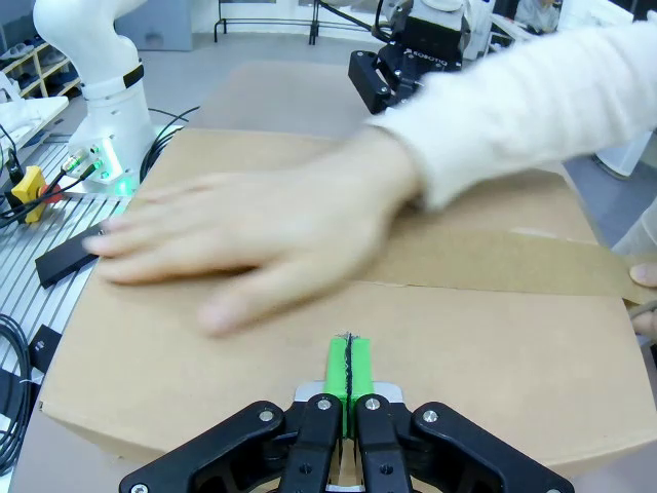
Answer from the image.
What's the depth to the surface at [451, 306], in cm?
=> 19.2
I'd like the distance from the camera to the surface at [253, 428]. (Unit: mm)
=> 91
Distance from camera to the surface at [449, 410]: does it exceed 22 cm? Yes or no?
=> No.
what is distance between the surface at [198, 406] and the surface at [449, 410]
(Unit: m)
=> 0.100
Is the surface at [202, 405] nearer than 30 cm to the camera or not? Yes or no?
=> Yes.
